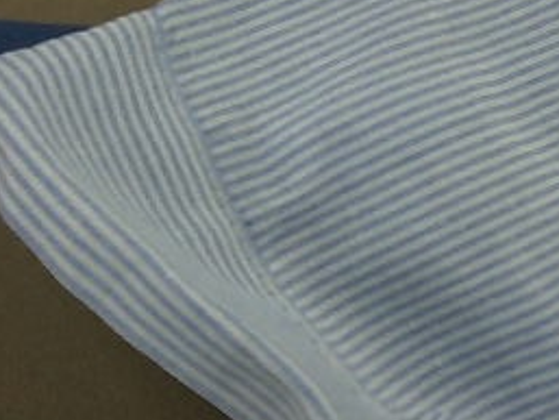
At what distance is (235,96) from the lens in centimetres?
18.4

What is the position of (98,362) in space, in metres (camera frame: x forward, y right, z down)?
(0.181, -0.031, 0.026)

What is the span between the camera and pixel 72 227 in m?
0.16

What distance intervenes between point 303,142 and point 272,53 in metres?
0.02

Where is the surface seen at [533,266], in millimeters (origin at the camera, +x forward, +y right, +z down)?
(181, 46, 10)

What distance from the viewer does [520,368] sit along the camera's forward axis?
0.585 ft

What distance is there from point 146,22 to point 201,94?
0.02m

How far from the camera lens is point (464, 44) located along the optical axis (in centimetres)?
19.3

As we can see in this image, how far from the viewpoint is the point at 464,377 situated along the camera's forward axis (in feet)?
0.59

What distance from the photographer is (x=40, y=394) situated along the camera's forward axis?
17.9cm

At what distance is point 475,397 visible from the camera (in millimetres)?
178

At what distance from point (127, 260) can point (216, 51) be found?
0.148ft

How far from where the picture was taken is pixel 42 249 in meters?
0.16

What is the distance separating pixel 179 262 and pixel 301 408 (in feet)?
0.10

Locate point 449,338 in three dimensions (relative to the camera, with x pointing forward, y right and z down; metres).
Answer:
(0.179, 0.030, 0.022)

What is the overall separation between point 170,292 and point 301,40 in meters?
0.06

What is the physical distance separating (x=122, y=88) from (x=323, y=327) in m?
0.05

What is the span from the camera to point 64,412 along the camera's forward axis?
0.18 m
